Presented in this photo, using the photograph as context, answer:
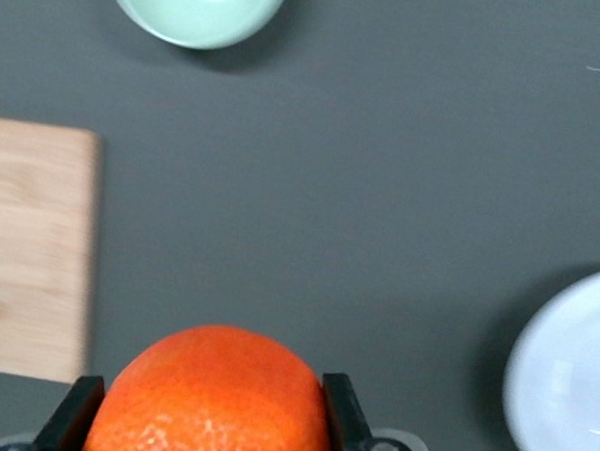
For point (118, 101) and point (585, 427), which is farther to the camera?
point (585, 427)

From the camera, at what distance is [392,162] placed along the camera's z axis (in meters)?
0.472

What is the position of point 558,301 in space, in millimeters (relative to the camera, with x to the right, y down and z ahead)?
(207, 61, 460)

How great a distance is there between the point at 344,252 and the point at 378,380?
0.126 metres

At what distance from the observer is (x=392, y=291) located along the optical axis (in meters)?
0.495

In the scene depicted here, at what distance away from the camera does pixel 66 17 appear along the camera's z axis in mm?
447

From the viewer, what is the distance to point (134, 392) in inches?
5.13

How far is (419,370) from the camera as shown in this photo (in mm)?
510

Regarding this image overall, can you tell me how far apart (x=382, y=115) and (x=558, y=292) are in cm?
21.8

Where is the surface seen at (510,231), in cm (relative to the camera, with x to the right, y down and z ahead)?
(17.9, 0.5, 48.4)

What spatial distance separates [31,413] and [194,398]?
0.485m

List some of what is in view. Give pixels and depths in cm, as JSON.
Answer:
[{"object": "orange", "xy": [201, 448], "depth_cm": 11.9}]

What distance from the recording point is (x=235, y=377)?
13.4 centimetres

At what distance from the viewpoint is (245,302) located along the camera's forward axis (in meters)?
0.497

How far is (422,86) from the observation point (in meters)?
0.460

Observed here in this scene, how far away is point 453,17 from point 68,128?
0.336 m

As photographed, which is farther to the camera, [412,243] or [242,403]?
[412,243]
